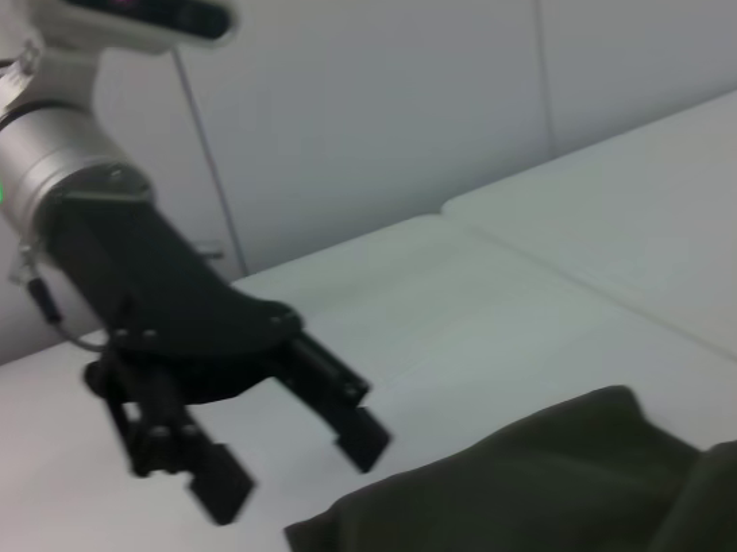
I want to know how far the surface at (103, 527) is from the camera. The camera is 0.507 meters from the surface at (103, 527).
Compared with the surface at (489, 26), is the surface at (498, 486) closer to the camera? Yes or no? yes
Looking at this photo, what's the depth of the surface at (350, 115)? 0.861 meters.
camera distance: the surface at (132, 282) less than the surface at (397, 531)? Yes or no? yes
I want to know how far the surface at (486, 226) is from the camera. 0.807 meters.
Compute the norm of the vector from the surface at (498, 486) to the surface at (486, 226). I get 0.389 meters.
